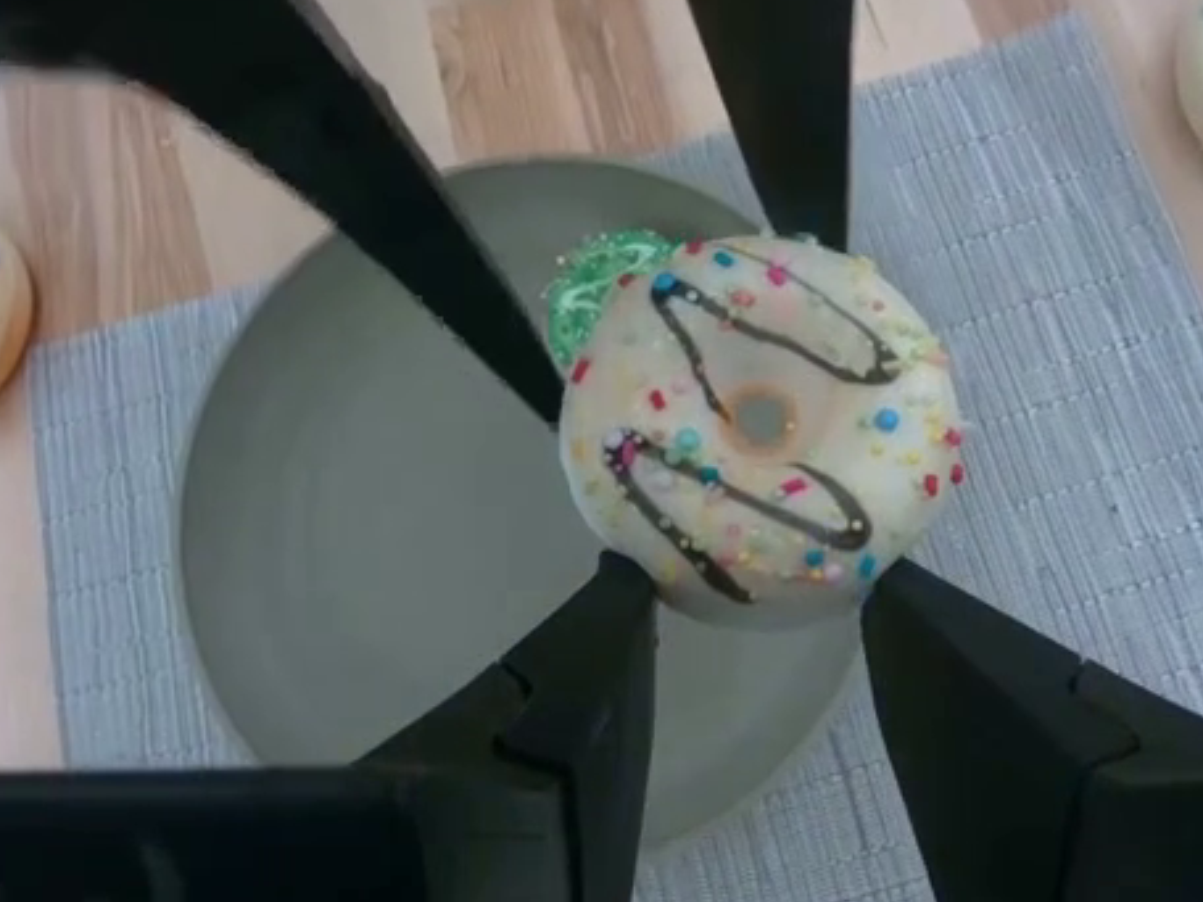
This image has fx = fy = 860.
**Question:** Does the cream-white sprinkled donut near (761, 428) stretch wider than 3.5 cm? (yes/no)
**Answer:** Yes

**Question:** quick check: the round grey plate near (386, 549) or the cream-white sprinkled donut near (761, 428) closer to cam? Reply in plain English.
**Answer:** Looking at the round grey plate near (386, 549) and the cream-white sprinkled donut near (761, 428), what sits nearer the lens is the cream-white sprinkled donut.

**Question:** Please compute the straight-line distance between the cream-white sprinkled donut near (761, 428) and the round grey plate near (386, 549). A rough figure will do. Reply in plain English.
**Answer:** The 3D distance between the cream-white sprinkled donut near (761, 428) and the round grey plate near (386, 549) comes to 18 cm.

